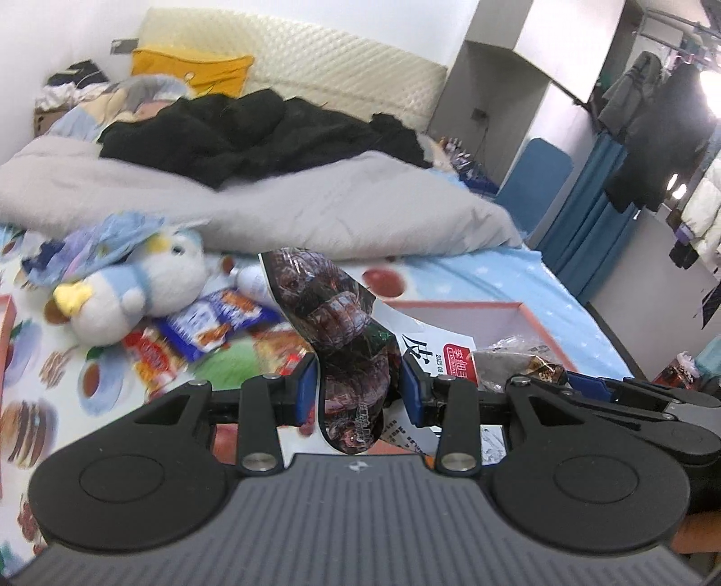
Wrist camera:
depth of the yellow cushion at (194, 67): 126 centimetres.
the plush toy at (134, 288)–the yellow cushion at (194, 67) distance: 148 centimetres.
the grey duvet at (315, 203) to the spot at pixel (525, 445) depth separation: 64 centimetres.
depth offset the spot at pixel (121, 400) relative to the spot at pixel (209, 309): -13 centimetres.
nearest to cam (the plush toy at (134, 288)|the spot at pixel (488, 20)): The plush toy at (134, 288).
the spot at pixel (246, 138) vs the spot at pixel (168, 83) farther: The spot at pixel (168, 83).
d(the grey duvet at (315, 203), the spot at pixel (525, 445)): 68 centimetres.
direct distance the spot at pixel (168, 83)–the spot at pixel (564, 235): 268 centimetres.
